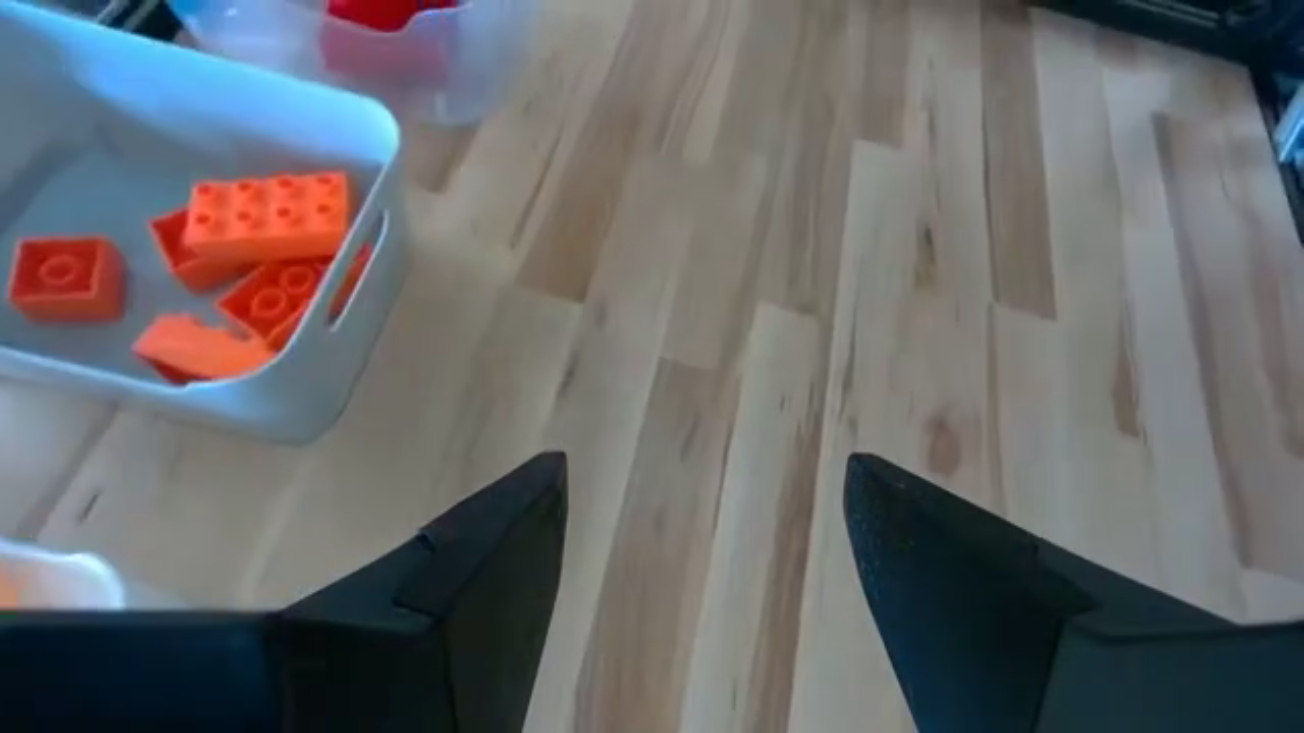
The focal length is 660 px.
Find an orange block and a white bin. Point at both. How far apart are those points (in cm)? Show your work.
Orange block: at (66, 275), depth ≈ 28.9 cm
White bin: at (137, 115), depth ≈ 31.0 cm
Difference in the image plane ≈ 8.1 cm
Depth difference = 31.0 − 28.9 = 2.1 cm
Straight-line distance = √(difference in the image plane² + depth difference²) = √(8.1² + 2.1²) = 8.4 cm
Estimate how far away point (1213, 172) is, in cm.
46.2
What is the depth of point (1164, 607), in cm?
6.2
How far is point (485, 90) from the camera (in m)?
0.381
